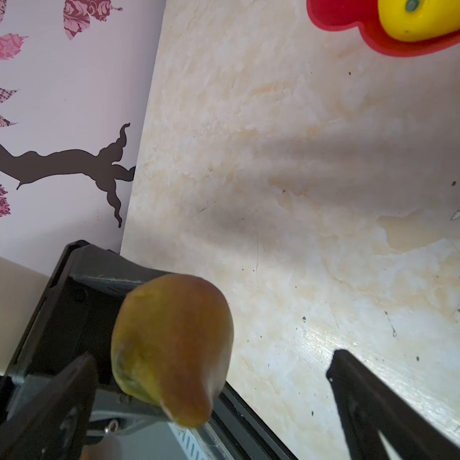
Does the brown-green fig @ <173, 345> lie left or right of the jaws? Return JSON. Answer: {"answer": "left"}
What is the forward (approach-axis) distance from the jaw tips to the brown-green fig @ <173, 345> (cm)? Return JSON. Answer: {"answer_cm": 0.7}
